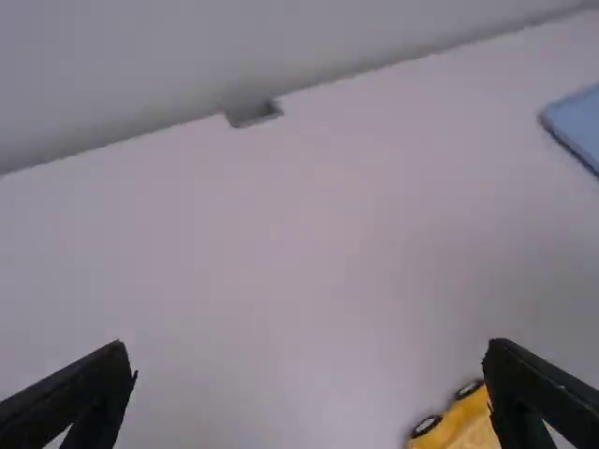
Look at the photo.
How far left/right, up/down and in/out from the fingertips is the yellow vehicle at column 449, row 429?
10.2 centimeters to the right, 17.4 centimeters down, 10.1 centimeters forward

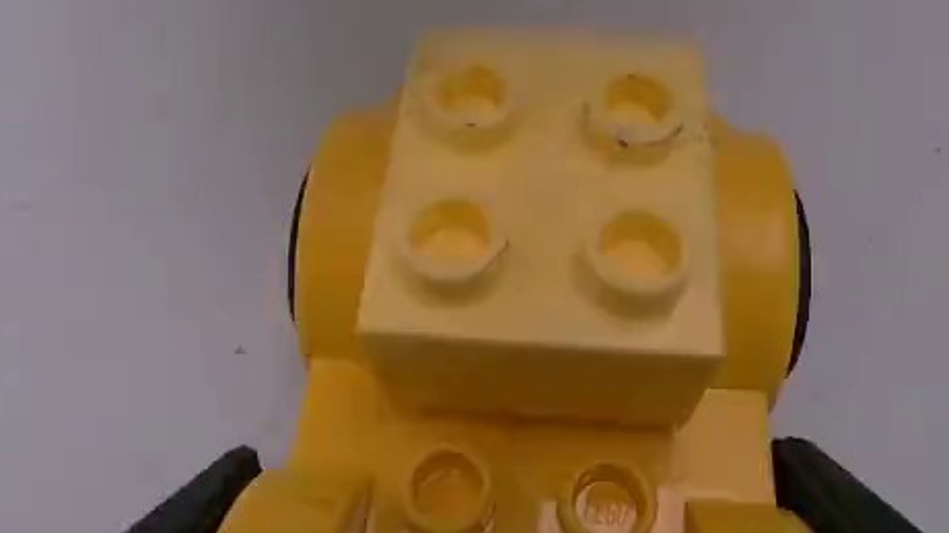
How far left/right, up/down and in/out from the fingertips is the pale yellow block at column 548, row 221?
0.3 centimeters to the right, 3.7 centimeters up, 0.2 centimeters back

